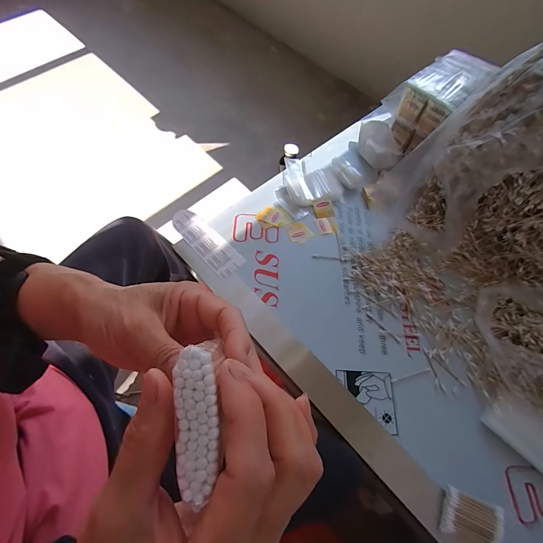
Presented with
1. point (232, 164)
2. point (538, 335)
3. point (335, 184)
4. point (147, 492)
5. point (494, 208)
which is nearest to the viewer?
point (147, 492)

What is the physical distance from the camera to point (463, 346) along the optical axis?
0.549m

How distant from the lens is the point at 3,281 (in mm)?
233

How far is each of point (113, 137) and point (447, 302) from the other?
1734 millimetres

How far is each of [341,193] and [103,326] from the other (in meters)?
0.595

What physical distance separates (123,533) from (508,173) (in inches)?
26.61

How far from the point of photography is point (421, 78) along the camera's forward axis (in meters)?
0.678

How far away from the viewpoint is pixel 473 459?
475 mm

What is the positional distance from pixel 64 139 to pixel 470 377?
2041mm

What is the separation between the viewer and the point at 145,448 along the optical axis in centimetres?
13.2

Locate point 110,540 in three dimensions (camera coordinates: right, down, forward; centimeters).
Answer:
(-6.1, 10.2, 12.3)

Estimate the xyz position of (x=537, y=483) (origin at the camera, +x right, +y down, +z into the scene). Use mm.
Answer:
(387, 309, 470)

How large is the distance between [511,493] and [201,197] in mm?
1190

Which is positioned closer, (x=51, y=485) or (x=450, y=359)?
(x=51, y=485)

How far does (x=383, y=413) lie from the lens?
50.6 cm

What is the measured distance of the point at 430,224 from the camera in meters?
0.652

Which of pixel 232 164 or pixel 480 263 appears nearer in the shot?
pixel 480 263

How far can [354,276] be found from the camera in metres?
0.613

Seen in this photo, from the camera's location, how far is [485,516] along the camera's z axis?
437 mm

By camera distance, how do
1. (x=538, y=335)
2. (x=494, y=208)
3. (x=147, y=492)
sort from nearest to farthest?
(x=147, y=492) → (x=538, y=335) → (x=494, y=208)

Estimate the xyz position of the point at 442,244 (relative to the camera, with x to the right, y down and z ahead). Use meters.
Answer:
(0.333, -0.052, 0.629)

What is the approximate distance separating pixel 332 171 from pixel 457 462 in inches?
22.55

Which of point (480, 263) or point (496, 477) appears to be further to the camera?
point (480, 263)
